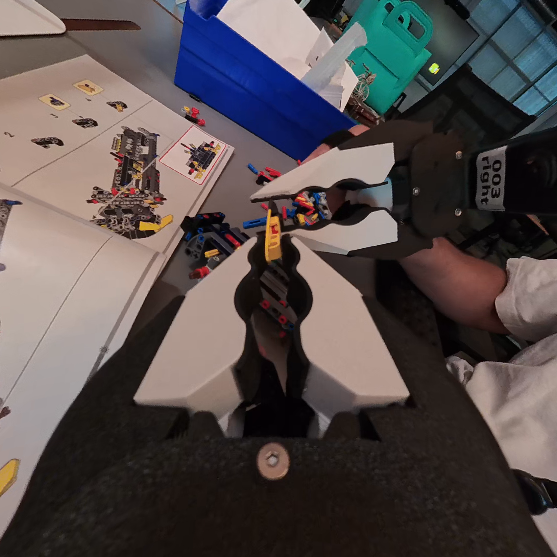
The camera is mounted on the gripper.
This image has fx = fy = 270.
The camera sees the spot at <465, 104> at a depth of 110 centimetres.
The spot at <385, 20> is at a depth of 98 centimetres.
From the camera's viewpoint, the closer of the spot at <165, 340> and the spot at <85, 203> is the spot at <165, 340>.
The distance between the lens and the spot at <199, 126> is 36 centimetres.
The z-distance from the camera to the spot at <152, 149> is 28 centimetres.
